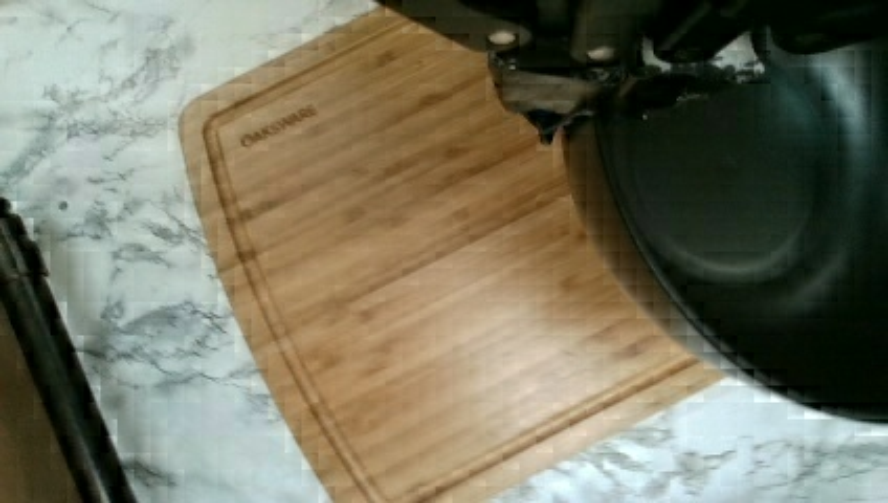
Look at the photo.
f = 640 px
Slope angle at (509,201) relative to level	1°
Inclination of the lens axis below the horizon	83°
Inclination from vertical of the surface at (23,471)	4°
